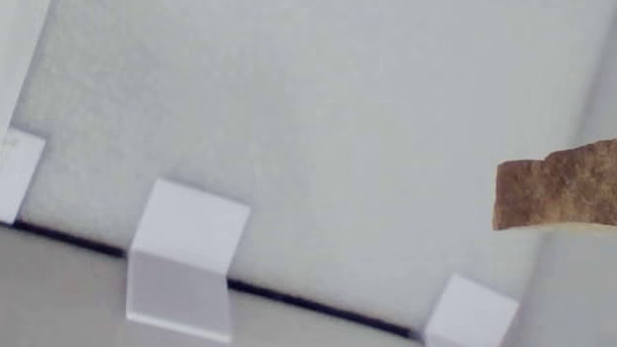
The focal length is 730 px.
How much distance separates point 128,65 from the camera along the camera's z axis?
1.637 ft

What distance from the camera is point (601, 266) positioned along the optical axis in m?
0.599

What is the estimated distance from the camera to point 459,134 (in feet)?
1.984

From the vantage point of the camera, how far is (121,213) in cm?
51.6

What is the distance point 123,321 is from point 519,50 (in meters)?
0.380

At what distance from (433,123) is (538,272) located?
0.567ft

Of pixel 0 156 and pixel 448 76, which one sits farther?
pixel 448 76

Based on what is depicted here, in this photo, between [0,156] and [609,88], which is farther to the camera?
[609,88]

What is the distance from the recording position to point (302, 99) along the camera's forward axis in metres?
0.549

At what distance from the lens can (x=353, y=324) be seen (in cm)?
59.2

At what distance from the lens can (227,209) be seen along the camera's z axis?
542 mm

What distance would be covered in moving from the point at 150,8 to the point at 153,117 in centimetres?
7.3

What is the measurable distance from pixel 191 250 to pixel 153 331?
2.92 inches

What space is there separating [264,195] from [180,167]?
0.224ft

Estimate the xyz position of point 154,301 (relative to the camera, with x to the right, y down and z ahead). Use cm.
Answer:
(-10.4, 8.6, 49.4)

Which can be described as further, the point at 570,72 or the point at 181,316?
the point at 570,72

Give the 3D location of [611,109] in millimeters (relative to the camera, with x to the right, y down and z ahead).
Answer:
(253, -53, 628)

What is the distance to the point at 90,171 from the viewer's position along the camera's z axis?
502 millimetres

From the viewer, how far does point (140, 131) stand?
1.673ft

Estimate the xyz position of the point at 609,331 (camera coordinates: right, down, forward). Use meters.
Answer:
(0.232, 0.122, 0.574)

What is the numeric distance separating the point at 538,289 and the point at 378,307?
148 millimetres
